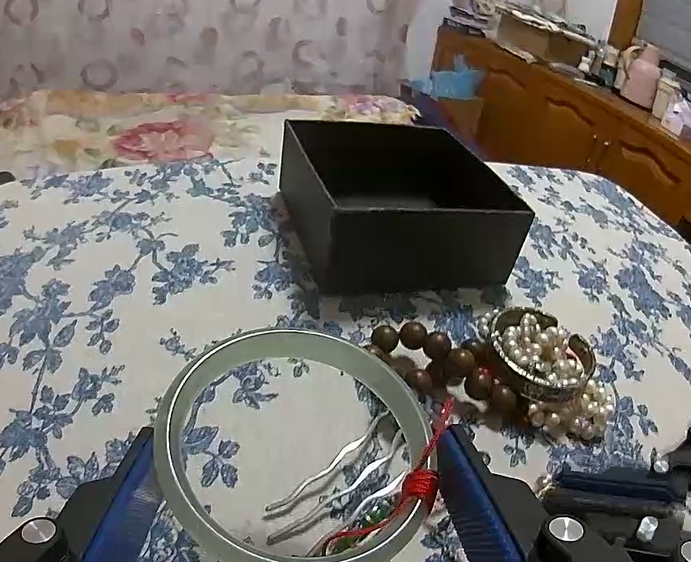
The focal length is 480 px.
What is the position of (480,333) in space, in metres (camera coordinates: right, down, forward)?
(0.077, 0.029, 0.264)

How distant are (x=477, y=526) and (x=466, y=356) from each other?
0.135 metres

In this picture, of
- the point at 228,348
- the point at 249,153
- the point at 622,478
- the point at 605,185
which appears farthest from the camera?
the point at 249,153

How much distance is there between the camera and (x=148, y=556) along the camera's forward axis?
0.140m

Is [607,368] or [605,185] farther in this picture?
[605,185]

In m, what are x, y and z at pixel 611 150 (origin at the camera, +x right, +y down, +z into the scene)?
(0.891, -0.443, 1.394)

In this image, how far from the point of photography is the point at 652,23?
1520mm

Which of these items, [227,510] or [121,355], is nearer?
[227,510]

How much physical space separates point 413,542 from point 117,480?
0.405 feet

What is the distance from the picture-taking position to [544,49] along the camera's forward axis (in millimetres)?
1618

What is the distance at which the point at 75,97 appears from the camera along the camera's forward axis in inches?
45.49

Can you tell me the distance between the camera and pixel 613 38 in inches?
65.54

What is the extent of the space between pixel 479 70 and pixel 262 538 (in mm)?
2167

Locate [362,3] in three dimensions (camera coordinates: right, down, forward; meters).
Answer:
(0.101, -1.273, 1.954)

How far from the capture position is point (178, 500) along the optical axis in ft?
0.318

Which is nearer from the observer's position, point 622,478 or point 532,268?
point 622,478

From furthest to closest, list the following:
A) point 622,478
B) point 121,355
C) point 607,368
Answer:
point 607,368
point 121,355
point 622,478

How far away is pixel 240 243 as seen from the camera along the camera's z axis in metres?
0.298

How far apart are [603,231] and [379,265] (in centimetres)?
27.4

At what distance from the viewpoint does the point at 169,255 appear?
0.278m

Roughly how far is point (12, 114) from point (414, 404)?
4.450 feet

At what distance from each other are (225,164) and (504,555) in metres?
0.362

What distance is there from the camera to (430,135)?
35.9cm
